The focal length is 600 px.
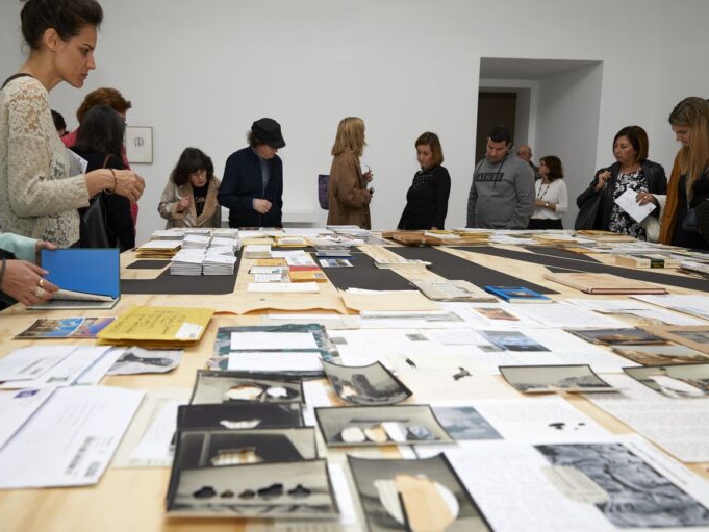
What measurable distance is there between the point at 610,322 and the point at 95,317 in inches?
48.6

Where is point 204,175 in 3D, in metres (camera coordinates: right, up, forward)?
(-0.96, 0.58, 3.83)

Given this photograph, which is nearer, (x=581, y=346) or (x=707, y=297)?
(x=581, y=346)

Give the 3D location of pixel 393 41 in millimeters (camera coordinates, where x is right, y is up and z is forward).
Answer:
(374, 2175, 5762)

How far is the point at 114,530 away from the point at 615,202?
3.60 meters

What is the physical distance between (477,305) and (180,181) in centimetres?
269

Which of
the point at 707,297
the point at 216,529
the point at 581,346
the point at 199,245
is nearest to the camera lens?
the point at 216,529

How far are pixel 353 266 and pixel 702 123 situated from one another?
1993mm

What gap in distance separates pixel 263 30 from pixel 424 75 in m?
1.58

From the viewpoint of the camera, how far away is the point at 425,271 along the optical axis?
216 centimetres

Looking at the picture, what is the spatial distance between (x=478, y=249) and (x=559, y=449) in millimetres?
2100

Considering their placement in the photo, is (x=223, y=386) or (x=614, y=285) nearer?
(x=223, y=386)

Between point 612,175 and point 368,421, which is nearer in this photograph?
point 368,421

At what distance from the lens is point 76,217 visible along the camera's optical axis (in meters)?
1.93

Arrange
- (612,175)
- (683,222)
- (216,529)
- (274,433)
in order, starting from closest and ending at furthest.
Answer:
(216,529) → (274,433) → (683,222) → (612,175)

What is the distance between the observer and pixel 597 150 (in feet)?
19.8

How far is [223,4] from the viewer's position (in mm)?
5512

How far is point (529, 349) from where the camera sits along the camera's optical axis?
1.21 metres

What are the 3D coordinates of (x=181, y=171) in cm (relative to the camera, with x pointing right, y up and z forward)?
(-108, 59, 376)

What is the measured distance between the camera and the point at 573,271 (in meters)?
2.22

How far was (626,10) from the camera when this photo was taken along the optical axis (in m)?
5.93

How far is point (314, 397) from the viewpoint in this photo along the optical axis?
0.94 meters

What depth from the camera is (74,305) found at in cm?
150
